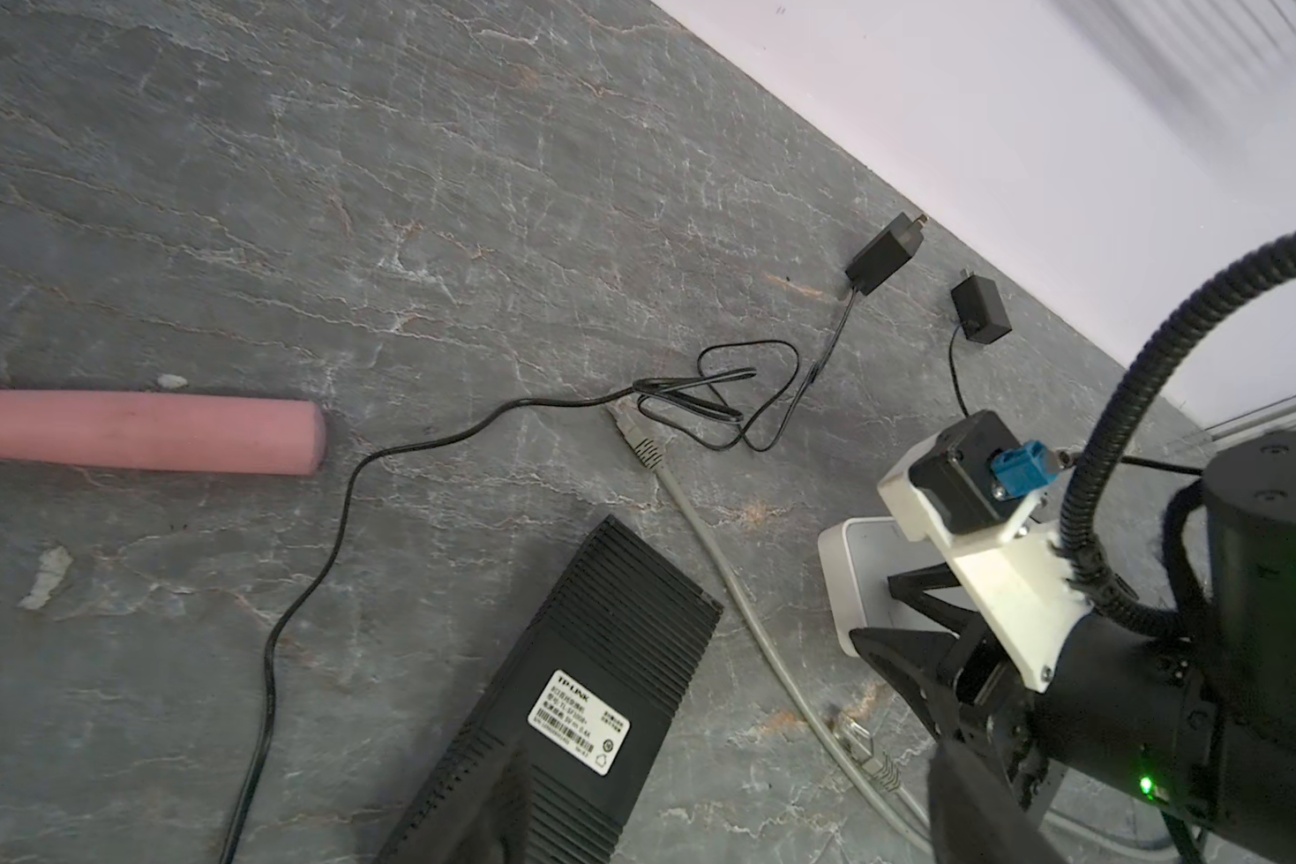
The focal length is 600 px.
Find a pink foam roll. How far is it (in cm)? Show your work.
Position in the image: (88, 428)
Edge pixels: (90, 466), (93, 391)
Span in the image = √((93 − 90)² + (466 − 391)²) = 75 px
Physical span ≈ 2.2 cm
Depth = focal length × physical span ÷ span in the image = 600 × 2.2 ÷ 75 = 17.6 cm
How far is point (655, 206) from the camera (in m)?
0.38
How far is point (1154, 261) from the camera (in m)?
0.63
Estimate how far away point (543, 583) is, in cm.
26.0
